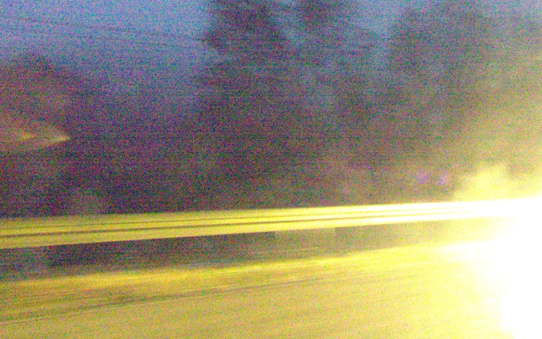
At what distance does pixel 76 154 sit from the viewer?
20.7 m

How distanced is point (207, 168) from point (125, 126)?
46059mm

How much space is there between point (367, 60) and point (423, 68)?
12.5ft

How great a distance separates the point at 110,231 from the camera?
5641 millimetres

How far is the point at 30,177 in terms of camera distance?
23.4 metres

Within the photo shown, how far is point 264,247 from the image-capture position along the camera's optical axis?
21.8 m

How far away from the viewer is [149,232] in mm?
5876

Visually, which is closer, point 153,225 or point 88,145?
point 153,225

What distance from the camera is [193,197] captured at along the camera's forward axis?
2304cm

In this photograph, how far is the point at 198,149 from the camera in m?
26.6

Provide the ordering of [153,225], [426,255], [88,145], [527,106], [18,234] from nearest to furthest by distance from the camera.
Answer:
[18,234], [153,225], [426,255], [88,145], [527,106]

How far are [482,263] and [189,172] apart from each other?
20013mm

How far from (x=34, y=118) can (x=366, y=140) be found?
63.9 ft

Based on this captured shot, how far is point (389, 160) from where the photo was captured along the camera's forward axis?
33610 millimetres

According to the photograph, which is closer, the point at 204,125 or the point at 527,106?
the point at 204,125

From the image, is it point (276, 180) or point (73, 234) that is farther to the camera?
point (276, 180)

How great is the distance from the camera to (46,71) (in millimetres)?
70554

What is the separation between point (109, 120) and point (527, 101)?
2214 inches

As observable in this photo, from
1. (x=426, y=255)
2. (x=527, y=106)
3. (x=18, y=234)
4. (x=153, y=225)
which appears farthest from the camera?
(x=527, y=106)

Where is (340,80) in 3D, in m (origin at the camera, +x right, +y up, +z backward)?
(4.18, 5.14, -28.81)

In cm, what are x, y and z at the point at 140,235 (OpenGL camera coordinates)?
(-157, -76, -585)

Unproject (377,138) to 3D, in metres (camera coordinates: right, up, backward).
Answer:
(6.73, 1.85, -30.39)

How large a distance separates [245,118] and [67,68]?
57.3 m
